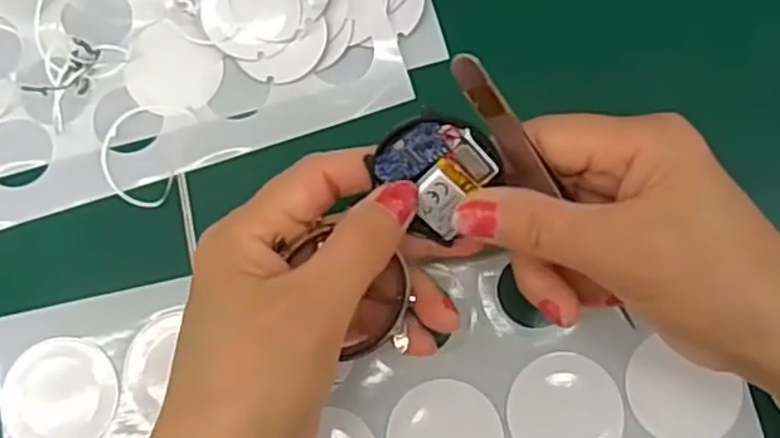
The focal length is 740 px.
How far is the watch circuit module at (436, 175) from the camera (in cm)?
24.0
